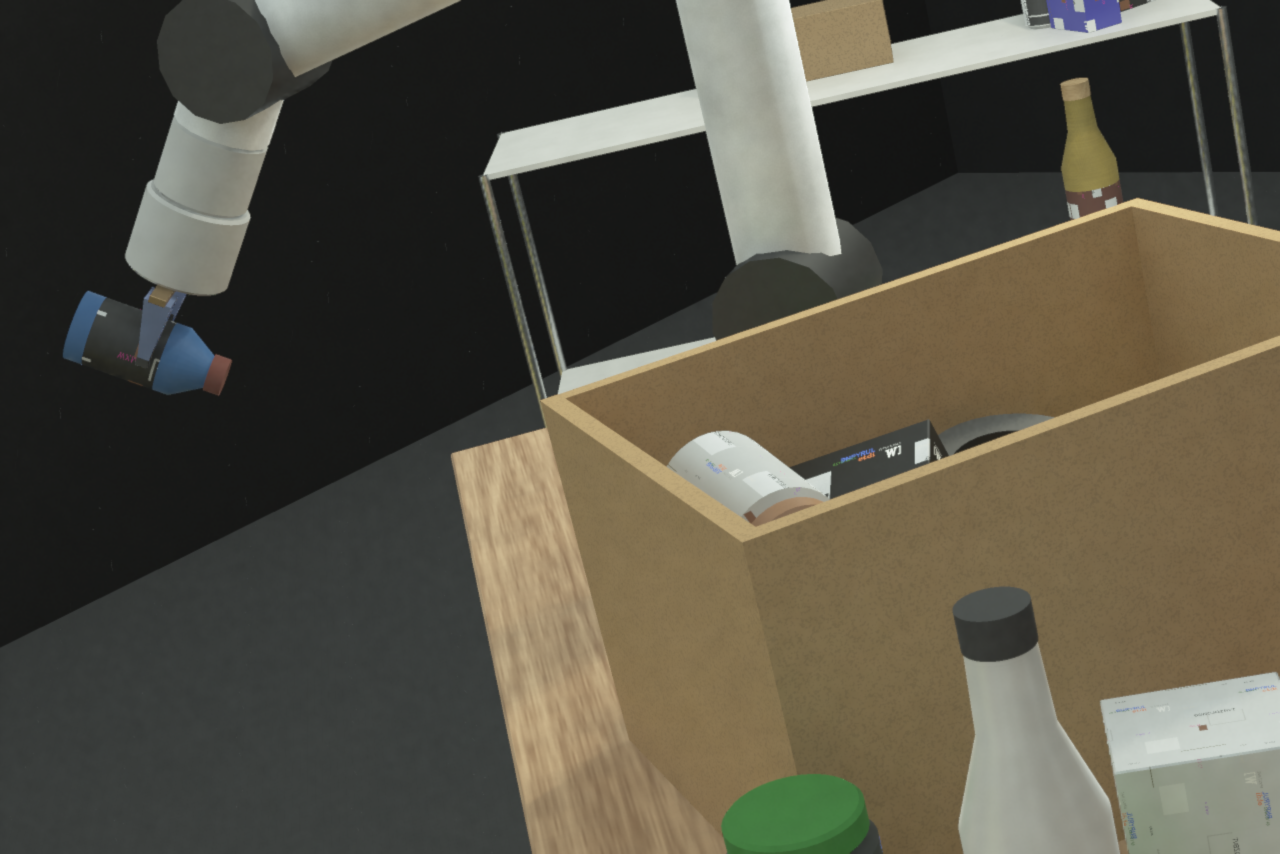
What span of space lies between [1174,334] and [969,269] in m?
0.139

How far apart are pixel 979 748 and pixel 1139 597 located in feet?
0.801

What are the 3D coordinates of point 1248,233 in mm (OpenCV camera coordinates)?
(342, -109, 1244)

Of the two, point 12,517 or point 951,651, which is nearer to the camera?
point 951,651

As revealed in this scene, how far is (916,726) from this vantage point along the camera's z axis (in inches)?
40.94

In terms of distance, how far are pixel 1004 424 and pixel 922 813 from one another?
323 millimetres

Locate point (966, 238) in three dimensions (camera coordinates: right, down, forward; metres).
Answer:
(0.745, -0.430, 5.043)

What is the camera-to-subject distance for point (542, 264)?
4.753 metres

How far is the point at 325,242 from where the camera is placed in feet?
14.363

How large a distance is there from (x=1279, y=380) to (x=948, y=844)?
0.275 meters

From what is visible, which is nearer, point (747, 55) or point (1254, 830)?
point (1254, 830)

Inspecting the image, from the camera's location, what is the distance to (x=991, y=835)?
0.849 meters

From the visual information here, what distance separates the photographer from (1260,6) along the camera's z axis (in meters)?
4.828

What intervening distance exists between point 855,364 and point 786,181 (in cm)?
21.0

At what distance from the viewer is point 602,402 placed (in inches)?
49.66

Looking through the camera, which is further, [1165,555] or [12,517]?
[12,517]

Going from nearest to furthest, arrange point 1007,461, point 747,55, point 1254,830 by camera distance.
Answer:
point 1254,830 < point 1007,461 < point 747,55

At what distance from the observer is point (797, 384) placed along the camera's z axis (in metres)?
1.301

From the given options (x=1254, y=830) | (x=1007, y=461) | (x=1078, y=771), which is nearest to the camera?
(x=1078, y=771)

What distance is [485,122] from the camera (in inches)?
181.82

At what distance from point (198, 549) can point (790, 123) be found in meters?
2.963

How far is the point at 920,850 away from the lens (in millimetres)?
1056

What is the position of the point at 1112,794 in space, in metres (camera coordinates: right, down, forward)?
(0.233, 0.181, 1.088)
